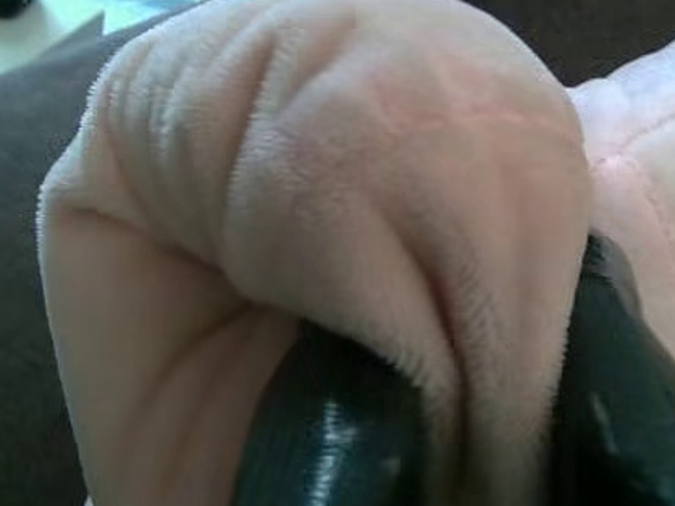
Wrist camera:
Could you estimate how far the surface at (x=633, y=154) is from the camera?
10.0 cm.
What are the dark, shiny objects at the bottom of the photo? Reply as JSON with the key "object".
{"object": "gripper fingers"}
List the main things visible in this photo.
Pink fuzzy fabric, two dark gripper fingers, dark surface
What's the camera's distance to the pink fabric near (x=344, y=177)?
6.2 cm.
Need depth of the surface at (x=2, y=463) from the camera.
21.3 cm.
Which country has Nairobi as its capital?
Kenya
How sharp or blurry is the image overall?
Somewhat soft and blurry
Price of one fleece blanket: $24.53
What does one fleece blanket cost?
One fleece blanket costs $24.53.
